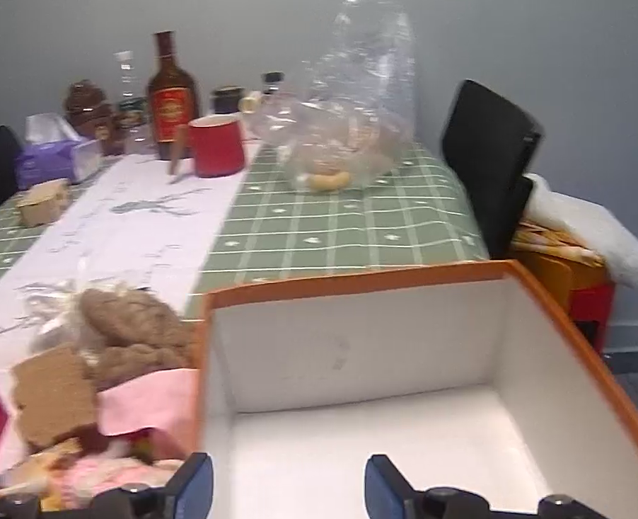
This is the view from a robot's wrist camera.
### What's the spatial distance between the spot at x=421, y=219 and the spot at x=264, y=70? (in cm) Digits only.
58.7

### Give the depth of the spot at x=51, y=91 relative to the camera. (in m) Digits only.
1.096

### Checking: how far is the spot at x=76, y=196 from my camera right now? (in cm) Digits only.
88.1

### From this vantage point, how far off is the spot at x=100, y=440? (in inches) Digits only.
14.1

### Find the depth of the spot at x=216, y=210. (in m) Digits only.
0.760

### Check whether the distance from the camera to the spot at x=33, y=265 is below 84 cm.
Yes.

